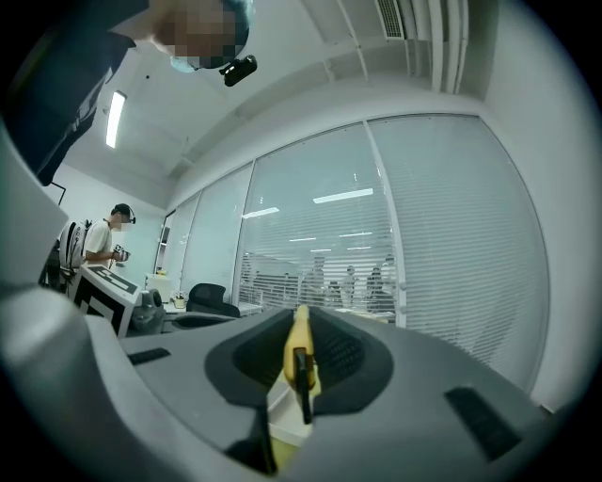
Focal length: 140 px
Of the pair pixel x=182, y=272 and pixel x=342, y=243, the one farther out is pixel x=182, y=272.
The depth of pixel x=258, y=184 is 118.8 cm.
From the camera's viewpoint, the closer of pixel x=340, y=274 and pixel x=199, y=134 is pixel x=340, y=274.
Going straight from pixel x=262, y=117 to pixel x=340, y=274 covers 224.5 cm.
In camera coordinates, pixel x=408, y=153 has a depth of 66.6 cm.
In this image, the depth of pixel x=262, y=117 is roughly 161.5 cm.
